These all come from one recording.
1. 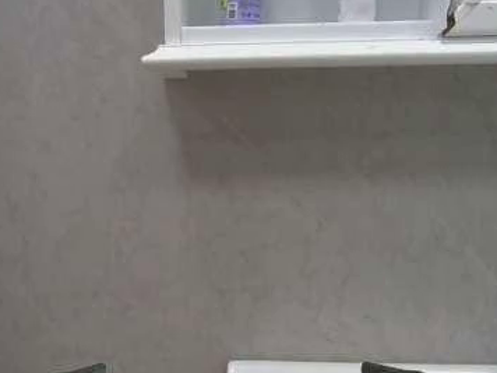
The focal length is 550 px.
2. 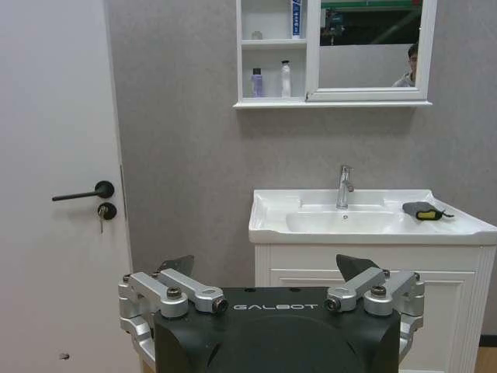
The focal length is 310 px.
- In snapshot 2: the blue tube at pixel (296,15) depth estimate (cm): 123
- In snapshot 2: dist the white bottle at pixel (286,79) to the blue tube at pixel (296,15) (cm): 25
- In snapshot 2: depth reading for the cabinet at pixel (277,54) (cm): 131
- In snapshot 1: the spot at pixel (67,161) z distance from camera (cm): 70
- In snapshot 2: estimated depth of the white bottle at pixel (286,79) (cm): 126
